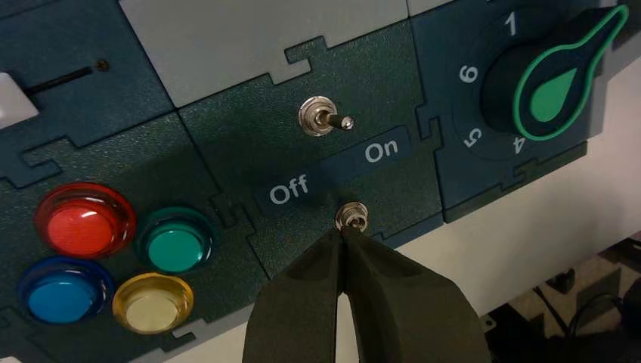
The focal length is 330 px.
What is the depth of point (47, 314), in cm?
12.8
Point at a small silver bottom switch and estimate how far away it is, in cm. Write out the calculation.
Pixel: (350, 216)
Edge pixels: (336, 214), (367, 217)
Size in the image = √((367 − 336)² + (217 − 214)²) = 31 px
Real size ≈ 1.6 cm
Depth = focal length × real size ÷ size in the image = 330 × 1.6 ÷ 31 = 17.0 cm
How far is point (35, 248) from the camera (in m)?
0.125
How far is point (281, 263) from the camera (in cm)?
16.2
